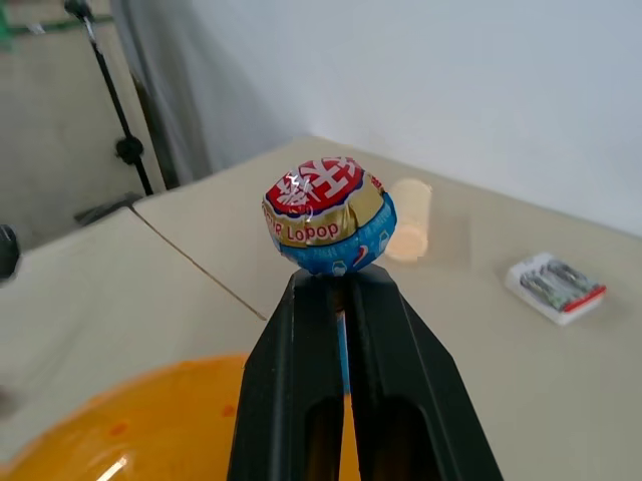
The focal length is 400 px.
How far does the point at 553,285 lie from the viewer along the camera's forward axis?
1.191ft

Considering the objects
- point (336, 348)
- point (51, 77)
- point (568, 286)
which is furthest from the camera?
point (51, 77)

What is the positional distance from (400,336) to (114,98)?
971 millimetres

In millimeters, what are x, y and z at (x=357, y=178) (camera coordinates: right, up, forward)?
(9, 13, 82)

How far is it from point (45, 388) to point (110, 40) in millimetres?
802

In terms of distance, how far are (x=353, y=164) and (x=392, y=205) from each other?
0.041 ft

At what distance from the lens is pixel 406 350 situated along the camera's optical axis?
0.066 m

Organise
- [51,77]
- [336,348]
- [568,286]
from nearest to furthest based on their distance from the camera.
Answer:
[336,348]
[568,286]
[51,77]

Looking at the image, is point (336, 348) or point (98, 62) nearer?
point (336, 348)

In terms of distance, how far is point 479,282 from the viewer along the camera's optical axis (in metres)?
0.398

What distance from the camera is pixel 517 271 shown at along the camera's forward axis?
380 mm

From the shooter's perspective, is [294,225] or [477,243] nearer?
[294,225]

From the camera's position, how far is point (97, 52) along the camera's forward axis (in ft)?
2.687

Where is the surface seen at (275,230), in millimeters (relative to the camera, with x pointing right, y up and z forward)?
(-9, 2, 84)

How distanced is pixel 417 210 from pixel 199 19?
2.273ft

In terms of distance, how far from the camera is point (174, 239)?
1.688 ft

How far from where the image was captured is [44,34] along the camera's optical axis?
2.560 ft

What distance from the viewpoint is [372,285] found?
82 mm

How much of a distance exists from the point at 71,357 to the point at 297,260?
1.214ft

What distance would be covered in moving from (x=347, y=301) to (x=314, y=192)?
0.023m

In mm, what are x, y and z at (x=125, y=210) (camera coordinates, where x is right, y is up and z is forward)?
(-287, 44, 595)

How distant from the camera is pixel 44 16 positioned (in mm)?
772
